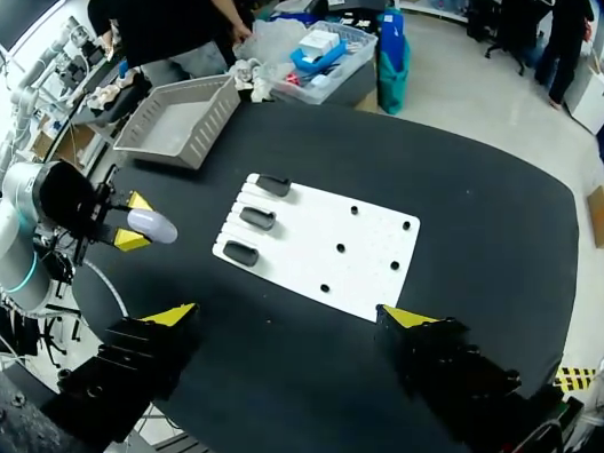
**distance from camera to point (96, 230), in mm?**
206 mm.

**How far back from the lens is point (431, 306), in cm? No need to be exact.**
29 cm.

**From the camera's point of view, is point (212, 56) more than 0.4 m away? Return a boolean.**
True

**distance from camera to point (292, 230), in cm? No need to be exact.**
37 cm.

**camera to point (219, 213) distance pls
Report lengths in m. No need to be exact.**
0.42 m.

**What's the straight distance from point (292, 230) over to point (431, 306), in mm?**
235 mm.

